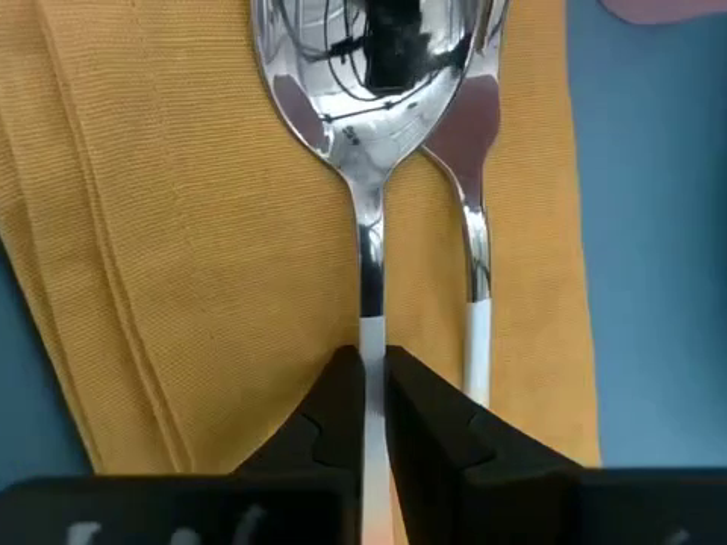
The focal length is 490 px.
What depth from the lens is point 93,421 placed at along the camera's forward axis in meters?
0.09

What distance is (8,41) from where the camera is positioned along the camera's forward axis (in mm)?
71

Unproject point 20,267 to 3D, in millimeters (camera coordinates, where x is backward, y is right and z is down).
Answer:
(-78, -58, -1)

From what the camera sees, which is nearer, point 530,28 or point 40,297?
point 40,297

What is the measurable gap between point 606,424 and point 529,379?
0.05 metres

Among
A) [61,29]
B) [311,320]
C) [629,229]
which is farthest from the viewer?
[629,229]

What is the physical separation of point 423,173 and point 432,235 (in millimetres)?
14

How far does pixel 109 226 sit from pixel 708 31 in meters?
0.17

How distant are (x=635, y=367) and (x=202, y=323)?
13.6 cm

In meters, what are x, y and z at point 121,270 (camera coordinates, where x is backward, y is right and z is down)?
(-0.082, -0.042, 0.000)

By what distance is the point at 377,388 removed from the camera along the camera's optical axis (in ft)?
0.32

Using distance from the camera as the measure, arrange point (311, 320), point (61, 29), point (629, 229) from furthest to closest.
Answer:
point (629, 229) → point (311, 320) → point (61, 29)

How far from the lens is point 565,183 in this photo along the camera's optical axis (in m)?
0.13

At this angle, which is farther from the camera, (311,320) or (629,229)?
(629,229)

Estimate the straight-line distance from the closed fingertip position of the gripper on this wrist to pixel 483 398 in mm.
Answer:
31

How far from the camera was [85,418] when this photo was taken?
85mm

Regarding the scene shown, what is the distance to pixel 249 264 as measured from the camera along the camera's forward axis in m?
0.09

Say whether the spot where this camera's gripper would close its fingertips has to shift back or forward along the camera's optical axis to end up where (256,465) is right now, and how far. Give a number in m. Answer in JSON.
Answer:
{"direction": "back", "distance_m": 0.051}

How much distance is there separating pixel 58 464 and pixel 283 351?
0.05 metres

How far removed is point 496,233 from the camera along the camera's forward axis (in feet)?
0.39

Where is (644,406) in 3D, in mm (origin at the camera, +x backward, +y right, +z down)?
(-166, 90, 43)

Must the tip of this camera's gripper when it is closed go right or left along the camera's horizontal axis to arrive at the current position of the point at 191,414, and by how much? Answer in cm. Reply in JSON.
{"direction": "left", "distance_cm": 3.3}

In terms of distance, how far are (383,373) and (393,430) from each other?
0.041 ft

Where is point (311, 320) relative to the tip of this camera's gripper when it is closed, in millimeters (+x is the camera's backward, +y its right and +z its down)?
(8, -11, -10)

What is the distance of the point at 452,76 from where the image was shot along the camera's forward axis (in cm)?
9.9

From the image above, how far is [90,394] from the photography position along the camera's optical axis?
85 mm
